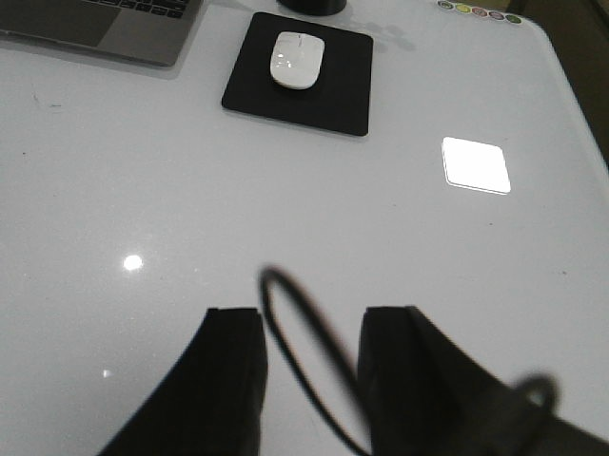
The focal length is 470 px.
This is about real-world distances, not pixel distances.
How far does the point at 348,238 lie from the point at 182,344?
0.170 meters

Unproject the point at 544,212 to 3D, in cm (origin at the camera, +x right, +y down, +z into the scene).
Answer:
(25.0, -0.5, 48.6)

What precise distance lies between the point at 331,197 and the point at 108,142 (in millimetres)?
220

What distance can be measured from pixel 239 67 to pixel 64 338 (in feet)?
1.160

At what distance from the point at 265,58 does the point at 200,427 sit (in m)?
0.547

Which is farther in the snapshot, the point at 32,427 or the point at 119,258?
the point at 119,258

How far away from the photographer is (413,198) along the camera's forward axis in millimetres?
469

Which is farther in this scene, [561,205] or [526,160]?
[526,160]

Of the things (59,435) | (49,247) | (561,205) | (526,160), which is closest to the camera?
(59,435)

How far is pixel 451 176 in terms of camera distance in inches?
19.60

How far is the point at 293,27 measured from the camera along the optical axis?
625 mm

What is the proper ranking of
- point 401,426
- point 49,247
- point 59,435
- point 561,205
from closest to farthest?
point 401,426
point 59,435
point 49,247
point 561,205

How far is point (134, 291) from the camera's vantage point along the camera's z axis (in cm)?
36.1

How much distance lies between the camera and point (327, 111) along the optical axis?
0.528 m

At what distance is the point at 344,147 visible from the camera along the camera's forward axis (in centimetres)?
49.9

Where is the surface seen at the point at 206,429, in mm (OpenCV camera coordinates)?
(-15, 32, 72)

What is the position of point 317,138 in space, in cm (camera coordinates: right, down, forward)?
(1.7, -8.5, 50.1)

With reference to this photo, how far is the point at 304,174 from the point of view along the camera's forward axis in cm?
46.5

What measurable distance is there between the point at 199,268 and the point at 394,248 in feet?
0.571

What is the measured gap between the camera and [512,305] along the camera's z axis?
0.409m

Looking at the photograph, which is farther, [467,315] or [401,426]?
[467,315]

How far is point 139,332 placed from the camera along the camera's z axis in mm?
342

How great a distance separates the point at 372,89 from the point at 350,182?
163 mm
